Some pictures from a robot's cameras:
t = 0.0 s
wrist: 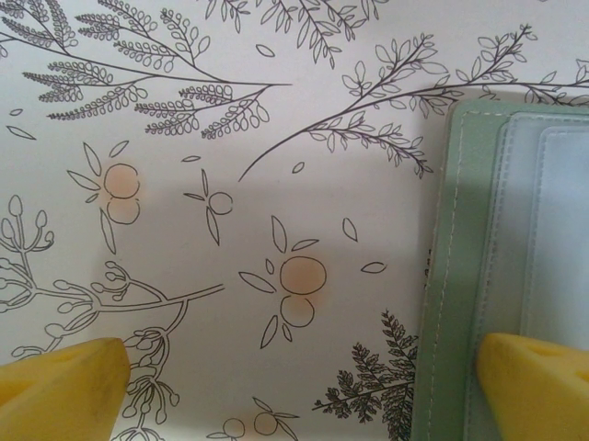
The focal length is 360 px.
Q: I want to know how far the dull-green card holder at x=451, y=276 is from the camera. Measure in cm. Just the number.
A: 9.0
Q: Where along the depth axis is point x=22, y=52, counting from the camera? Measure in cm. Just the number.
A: 10.3
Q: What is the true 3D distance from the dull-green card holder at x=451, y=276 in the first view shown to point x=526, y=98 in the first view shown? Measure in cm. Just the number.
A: 5.3
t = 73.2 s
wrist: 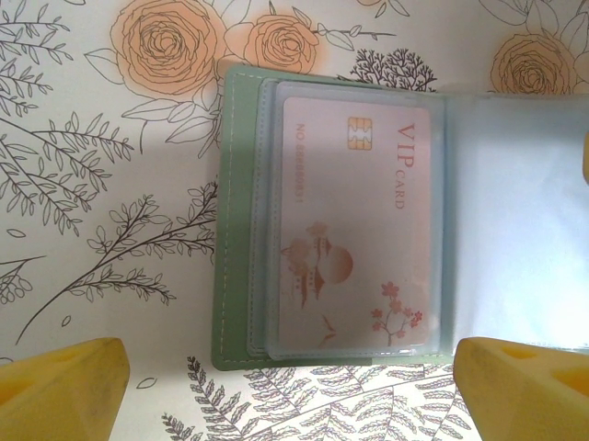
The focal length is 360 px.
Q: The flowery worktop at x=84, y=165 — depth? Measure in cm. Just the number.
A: 12.3
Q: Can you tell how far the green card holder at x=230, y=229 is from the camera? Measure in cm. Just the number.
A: 12.2
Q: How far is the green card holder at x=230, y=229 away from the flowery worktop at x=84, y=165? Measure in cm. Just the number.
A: 5.6
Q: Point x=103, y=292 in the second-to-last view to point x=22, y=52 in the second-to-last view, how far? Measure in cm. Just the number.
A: 7.3
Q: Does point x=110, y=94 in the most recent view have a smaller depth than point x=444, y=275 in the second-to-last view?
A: no
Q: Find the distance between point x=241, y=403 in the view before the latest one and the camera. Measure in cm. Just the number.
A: 10.1
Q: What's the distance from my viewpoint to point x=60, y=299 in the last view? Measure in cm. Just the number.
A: 12.0
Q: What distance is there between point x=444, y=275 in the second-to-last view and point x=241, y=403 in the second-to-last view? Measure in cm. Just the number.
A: 6.6
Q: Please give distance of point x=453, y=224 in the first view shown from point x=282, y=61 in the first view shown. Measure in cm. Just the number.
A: 6.3
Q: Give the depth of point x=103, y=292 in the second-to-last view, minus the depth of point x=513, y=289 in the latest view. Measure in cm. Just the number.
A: -3.2
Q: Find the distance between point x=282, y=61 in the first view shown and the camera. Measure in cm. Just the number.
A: 9.9
